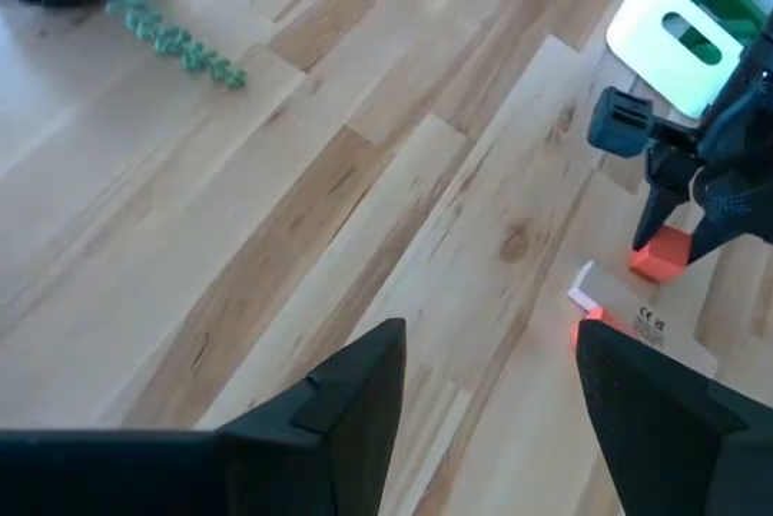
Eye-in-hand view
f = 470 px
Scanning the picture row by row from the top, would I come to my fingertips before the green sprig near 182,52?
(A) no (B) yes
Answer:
A
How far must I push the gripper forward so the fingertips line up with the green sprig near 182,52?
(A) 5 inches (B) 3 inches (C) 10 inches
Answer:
C
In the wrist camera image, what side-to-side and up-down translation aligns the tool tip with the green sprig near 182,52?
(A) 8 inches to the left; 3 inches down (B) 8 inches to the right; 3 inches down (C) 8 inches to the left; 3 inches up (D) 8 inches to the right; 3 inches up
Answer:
C
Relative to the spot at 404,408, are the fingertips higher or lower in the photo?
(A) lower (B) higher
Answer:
B
